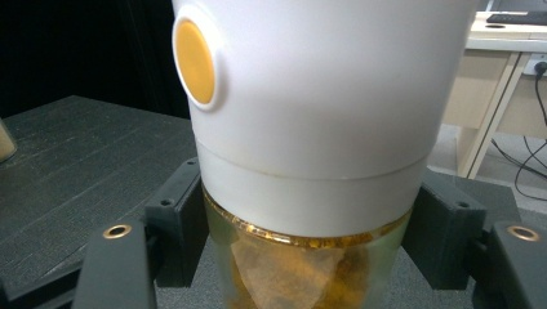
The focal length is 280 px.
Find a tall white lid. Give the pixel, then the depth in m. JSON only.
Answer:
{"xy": [315, 102], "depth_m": 0.047}

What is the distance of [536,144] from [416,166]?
2196 millimetres

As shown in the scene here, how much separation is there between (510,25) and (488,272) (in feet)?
5.301

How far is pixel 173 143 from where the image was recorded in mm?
327

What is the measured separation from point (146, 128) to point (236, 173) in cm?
34.2

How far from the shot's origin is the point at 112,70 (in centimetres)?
135.5

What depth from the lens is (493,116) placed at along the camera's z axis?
48.57 inches

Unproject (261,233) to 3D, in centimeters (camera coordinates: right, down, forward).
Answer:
(-0.3, 1.8, 6.5)

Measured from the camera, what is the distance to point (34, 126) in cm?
38.5

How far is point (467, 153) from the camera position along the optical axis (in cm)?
140.3

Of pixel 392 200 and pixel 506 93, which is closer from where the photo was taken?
pixel 392 200

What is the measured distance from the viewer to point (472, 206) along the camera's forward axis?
7.1 centimetres

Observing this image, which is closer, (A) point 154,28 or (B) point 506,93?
(B) point 506,93

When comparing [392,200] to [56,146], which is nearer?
[392,200]

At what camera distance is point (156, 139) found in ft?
1.101

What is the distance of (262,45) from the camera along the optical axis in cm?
4.5

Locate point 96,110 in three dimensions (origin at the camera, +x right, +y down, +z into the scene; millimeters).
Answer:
(-269, -67, 423)

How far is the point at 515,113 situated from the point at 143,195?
1.516 meters
